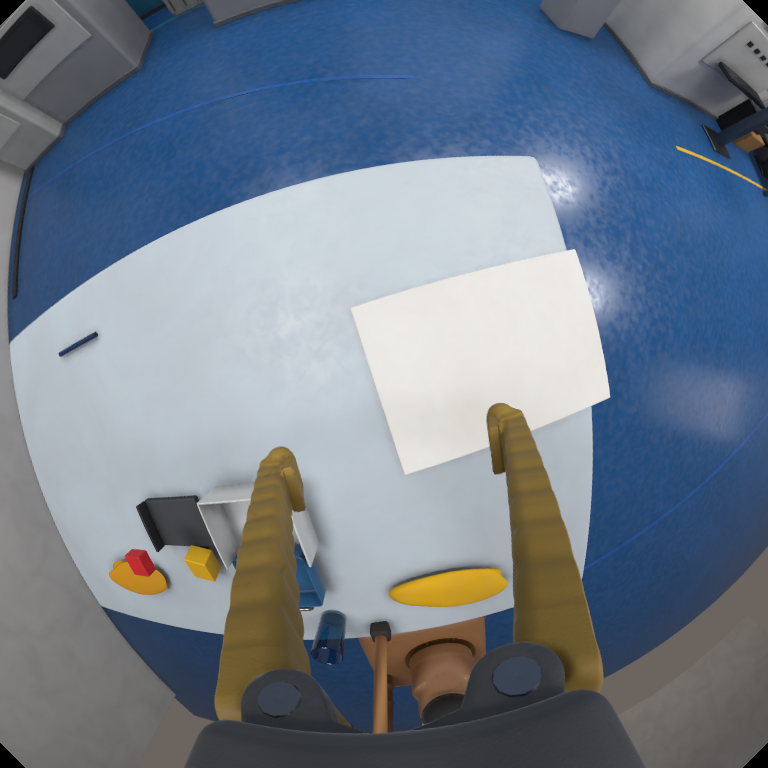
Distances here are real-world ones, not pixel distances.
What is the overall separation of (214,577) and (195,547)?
0.08 metres

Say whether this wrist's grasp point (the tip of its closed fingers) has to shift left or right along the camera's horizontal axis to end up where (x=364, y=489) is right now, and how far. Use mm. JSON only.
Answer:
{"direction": "left", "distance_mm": 41}

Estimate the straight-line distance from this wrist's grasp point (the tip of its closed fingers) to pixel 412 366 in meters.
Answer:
0.30

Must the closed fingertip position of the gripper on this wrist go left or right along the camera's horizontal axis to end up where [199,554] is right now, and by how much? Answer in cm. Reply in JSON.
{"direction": "left", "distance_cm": 39.7}

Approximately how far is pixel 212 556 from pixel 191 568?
6.2cm

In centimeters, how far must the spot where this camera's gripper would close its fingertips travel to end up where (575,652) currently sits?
19.3

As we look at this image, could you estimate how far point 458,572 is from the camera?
0.55m

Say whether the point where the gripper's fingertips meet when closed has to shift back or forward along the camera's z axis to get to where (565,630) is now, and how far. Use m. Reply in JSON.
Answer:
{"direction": "back", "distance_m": 0.184}

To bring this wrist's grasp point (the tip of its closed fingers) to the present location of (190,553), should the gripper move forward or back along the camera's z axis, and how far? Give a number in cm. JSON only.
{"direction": "forward", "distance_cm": 29.3}

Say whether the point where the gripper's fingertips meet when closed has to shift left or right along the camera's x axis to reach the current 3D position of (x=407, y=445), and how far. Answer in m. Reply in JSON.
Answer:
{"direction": "right", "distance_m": 0.034}

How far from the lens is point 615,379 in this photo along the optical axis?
1.30m

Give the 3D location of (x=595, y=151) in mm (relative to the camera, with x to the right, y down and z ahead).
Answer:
(1178, -1295, 1144)

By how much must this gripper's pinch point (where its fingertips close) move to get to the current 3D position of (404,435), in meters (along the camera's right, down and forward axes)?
(0.028, 0.037, 0.301)

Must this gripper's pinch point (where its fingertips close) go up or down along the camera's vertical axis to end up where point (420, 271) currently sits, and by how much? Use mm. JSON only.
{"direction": "up", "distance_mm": 236}

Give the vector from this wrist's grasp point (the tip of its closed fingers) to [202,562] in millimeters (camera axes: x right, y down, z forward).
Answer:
(-382, 319, 279)

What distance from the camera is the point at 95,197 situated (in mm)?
1149

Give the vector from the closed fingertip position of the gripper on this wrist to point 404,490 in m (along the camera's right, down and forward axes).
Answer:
(0.030, 0.141, 0.317)

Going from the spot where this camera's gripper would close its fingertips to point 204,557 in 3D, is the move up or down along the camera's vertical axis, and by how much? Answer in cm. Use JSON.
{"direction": "down", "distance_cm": 31.3}

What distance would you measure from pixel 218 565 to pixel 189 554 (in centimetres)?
7.4

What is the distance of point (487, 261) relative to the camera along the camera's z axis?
19.58 inches
